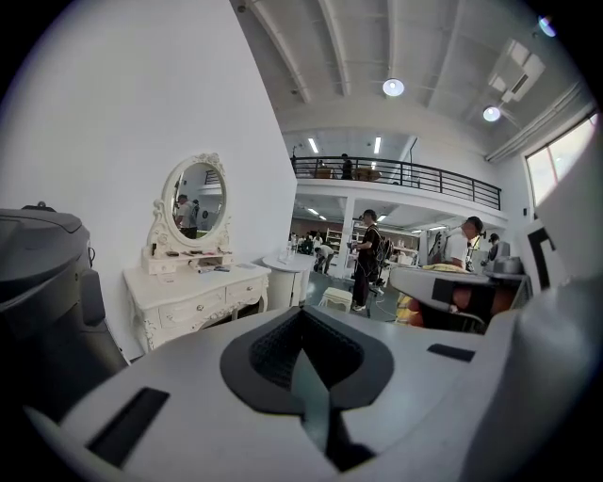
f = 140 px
The camera sees the dressing table at pixel [194, 293] at a depth of 0.55 m.
The z-distance from the camera to the surface at [232, 210] is 1.19 m.
The additional distance from the camera to the surface at [382, 318], beyond the surface at [187, 260], is 1.09 m.
In camera coordinates, the surface at [265, 112] has a depth of 1.26 m.
The distance between the lens and the surface at [296, 132] is 4.26 m.
Of the pair the surface at [273, 147] and the surface at [415, 142], the one farther out is the surface at [415, 142].
